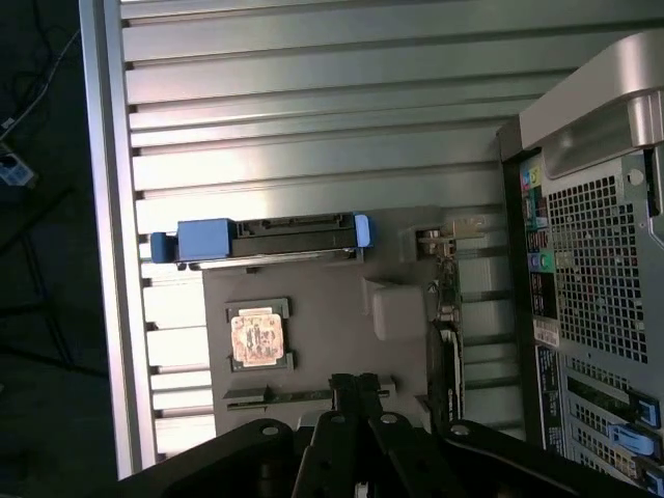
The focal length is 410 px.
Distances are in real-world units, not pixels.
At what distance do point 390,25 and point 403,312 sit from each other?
283mm

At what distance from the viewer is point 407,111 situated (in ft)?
1.222

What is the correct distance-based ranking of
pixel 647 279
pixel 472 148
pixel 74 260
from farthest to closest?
pixel 74 260 > pixel 472 148 > pixel 647 279

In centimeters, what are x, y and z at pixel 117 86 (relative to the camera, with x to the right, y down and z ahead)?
(-19.4, -15.3, 36.9)

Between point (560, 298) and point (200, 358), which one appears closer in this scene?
point (560, 298)

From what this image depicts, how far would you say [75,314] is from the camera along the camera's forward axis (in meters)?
1.165

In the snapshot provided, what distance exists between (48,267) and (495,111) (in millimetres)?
1265

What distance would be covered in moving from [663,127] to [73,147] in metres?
1.368

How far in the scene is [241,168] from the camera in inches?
14.54

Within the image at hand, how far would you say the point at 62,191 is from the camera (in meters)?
1.179

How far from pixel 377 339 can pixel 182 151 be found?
244 mm

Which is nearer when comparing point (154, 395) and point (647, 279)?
point (647, 279)

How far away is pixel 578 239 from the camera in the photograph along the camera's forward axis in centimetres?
28.0

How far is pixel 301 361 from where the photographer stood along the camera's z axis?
359mm

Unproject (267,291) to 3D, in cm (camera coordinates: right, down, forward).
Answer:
(-5.6, 3.2, 36.0)

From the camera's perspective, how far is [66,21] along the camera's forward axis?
120.2 centimetres

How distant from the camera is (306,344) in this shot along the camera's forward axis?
0.359 metres

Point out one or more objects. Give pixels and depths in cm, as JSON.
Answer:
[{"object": "hard drive", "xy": [271, 239], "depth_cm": 21.5}]
